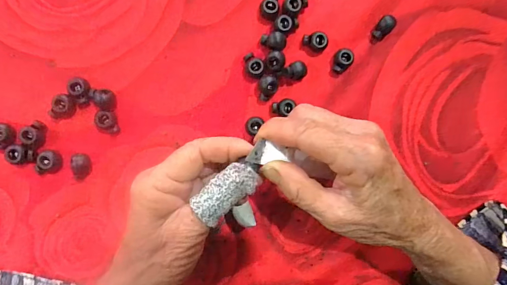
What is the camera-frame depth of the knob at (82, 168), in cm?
25.2
